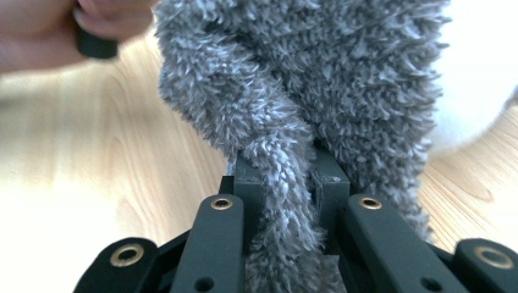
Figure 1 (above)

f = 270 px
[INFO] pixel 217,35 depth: 8 cm
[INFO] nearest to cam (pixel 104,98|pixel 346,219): pixel 346,219
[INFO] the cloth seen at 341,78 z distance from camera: 8 cm
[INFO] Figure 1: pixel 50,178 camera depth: 20 cm
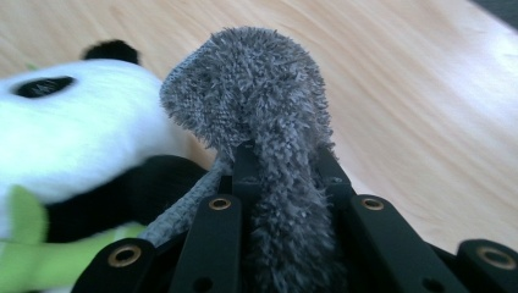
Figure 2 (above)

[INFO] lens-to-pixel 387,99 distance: 22 cm
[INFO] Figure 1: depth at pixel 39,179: 20 cm
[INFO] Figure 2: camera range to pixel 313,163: 9 cm
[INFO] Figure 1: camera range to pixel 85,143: 22 cm
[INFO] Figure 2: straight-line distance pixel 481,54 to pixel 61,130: 31 cm
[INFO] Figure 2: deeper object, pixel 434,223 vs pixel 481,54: pixel 481,54
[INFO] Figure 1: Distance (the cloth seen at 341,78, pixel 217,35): 4 cm
